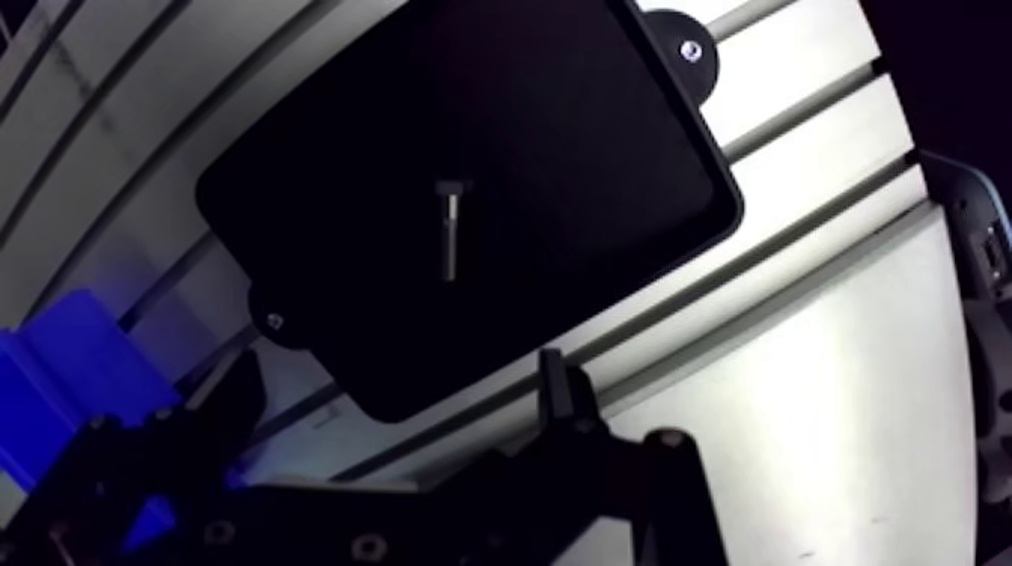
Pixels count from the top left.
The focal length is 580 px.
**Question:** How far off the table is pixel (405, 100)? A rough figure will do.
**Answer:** 0 inches

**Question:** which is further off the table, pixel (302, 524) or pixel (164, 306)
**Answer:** pixel (302, 524)

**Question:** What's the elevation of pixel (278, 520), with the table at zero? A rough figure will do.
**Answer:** 7 inches

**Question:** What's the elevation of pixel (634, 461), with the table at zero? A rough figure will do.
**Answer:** 5 inches

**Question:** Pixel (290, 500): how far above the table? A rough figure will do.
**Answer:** 7 inches

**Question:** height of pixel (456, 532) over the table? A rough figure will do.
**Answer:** 7 inches

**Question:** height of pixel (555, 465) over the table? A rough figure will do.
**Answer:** 6 inches

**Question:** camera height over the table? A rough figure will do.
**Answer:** 9 inches

